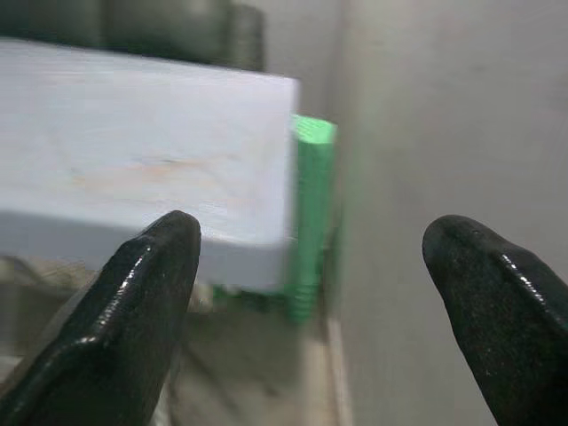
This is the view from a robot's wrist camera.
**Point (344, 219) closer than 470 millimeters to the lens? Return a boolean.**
false

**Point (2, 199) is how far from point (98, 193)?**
66 millimeters

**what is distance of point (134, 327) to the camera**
61 millimeters

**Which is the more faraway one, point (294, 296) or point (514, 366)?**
point (294, 296)

